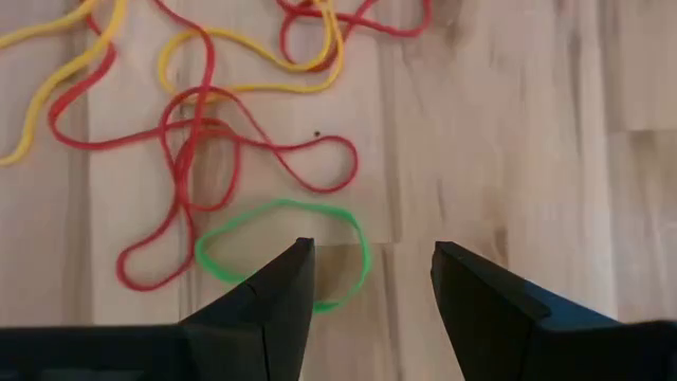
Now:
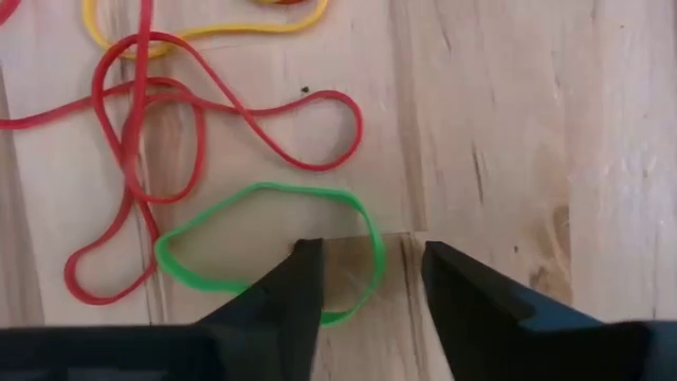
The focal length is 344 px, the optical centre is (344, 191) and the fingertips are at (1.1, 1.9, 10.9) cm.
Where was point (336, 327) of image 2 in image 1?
[329, 315]
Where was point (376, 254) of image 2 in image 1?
[364, 259]
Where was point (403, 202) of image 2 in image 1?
[385, 221]
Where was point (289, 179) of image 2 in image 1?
[301, 198]
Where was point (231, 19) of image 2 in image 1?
[266, 81]
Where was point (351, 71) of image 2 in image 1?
[351, 123]
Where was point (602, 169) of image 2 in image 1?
[530, 203]
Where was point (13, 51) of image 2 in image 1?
[101, 94]
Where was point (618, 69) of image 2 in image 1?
[539, 134]
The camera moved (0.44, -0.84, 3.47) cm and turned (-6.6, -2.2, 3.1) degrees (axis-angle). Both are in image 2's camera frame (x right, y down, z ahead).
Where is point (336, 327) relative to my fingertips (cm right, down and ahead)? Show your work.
Match in image 1: (329, 315)
Lens distortion: small
Without the rotation = (329, 315) rotated by (6.6, 2.2, -3.1) degrees = (348, 272)
Shift in y = 272 - 327 = -55 px
Pixels from centre = 272 - 191 = 81 px
Depth = (focal length * move down - pixels from centre * move ahead) / shift = (344 * (-0.84) - 81 * 3.47) / (-55) = (-288.96 - 281.07) / (-55) = -570.03 / (-55) = 10.4 cm
Right of the camera = (x - centre x) * depth / focal length = (336 - 344) * 10.4 / 344 = -0.2 cm
Down from the camera = (y - centre y) * depth / focal length = (327 - 191) * 10.4 / 344 = 4.1 cm
From the fingertips = (right, down, depth) - fingertips = (-0.2, 4.1, 10.4) - (1.1, 1.9, 10.9) = (-1.3, 2.2, -0.5) cm
Would closing now pinch that exact spot? no
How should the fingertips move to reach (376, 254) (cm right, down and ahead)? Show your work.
Match in image 1: (364, 259)
Lens distortion: small
Without the rotation = (364, 259) rotated by (6.6, 2.2, -3.1) degrees = (379, 217)
Shift in y = 217 - 254 = -37 px
Pixels from centre = 217 - 191 = 26 px
Depth = (focal length * move down - pixels from centre * move ahead) / shift = (344 * (-0.84) - 26 * 3.47) / (-37) = (-288.96 - 90.22) / (-37) = -379.18 / (-37) = 10.2 cm
Right of the camera = (x - centre x) * depth / focal length = (376 - 344) * 10.2 / 344 = 0.9 cm
Down from the camera = (y - centre y) * depth / focal length = (254 - 191) * 10.2 / 344 = 1.9 cm
From the fingertips = (right, down, depth) - fingertips = (0.9, 1.9, 10.2) - (1.1, 1.9, 10.9) = (-0.2, 0.0, -0.7) cm
Would closing now pinch that exact spot? yes
